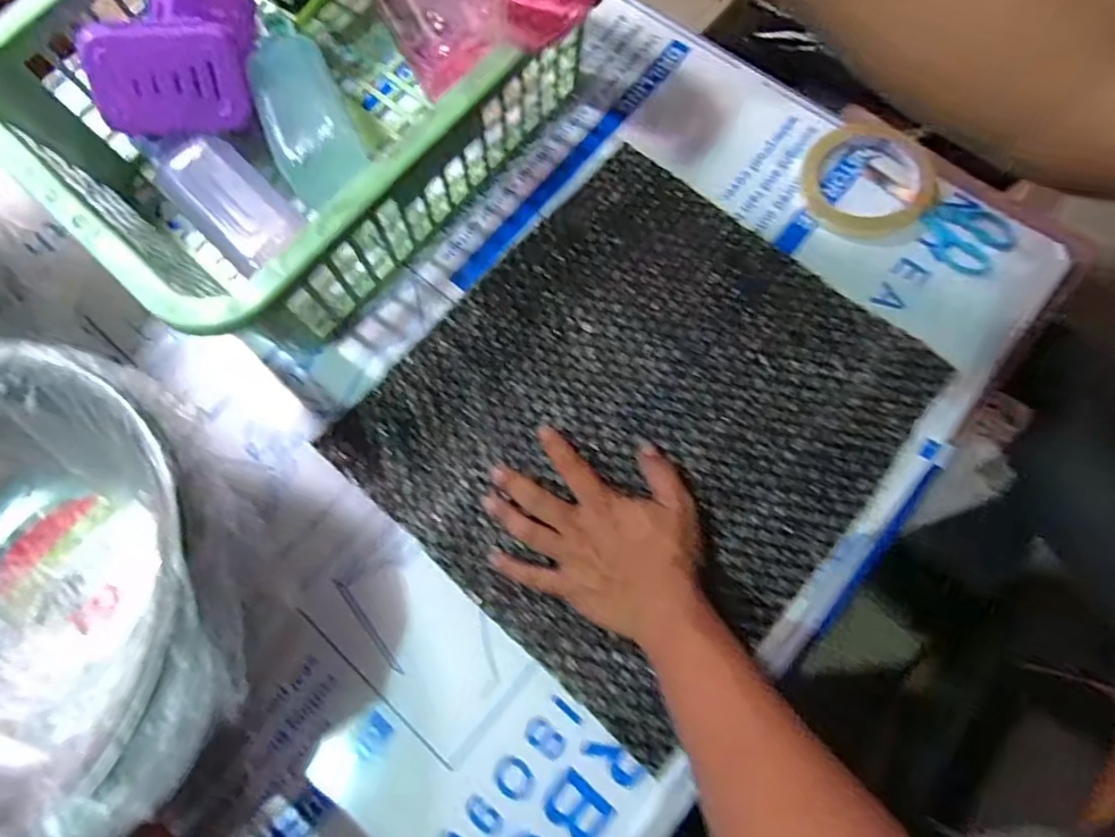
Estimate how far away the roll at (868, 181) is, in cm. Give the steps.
Edges: (799, 181), (938, 181)
Physical size ≈ 11.2 cm
Size in the image = 938 − 799 = 139 px
Focal length ≈ 660 px
Depth = focal length × physical size ÷ size in the image = 660 × 11.2 ÷ 139 = 53.2 cm
